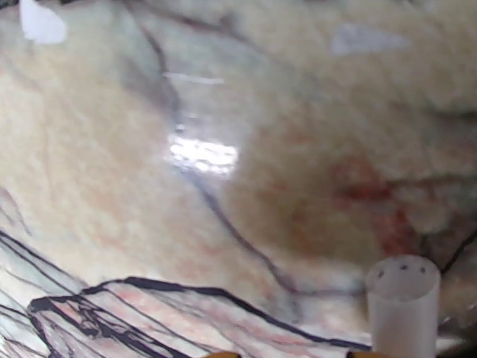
Q: If the end effector should aim straight at the stubby white cylinder seen at <402, 287>, what in-plane move is needed (mm)?
A: To aim the arm at the stubby white cylinder seen at <402, 287>, jog it 19 millimetres right and 14 millimetres up.
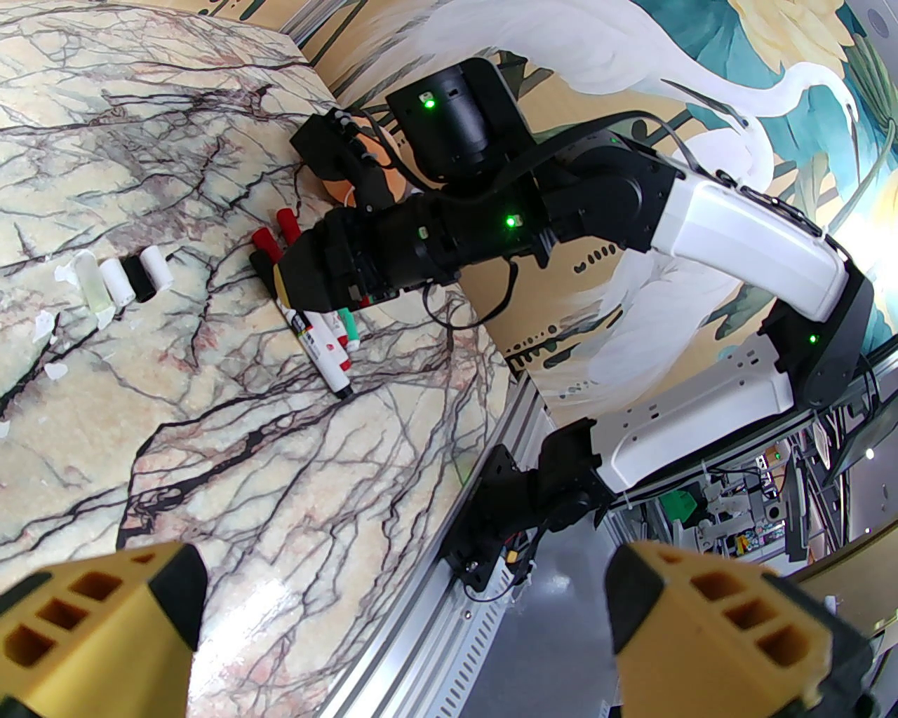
Q: If the end effector should aim straight at the white cap seen at <154, 263>, what in-plane move is needed (mm)?
A: To aim the arm at the white cap seen at <154, 263>, jog it 161 millimetres left and 3 millimetres up.
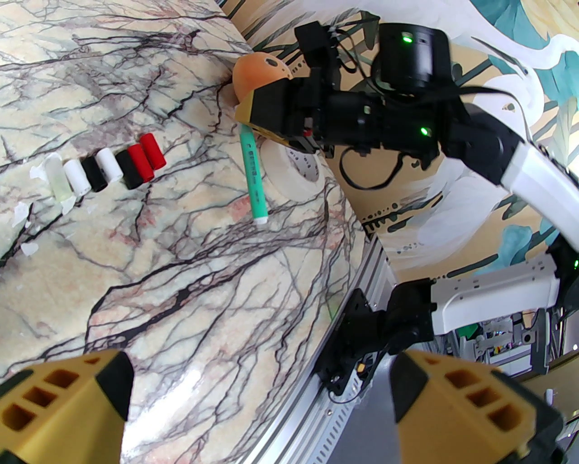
Q: If the end effector should aim straight at the green pen, what in-plane move is needed (mm)?
A: To aim the arm at the green pen, jog it 2 millimetres left and 24 millimetres up.
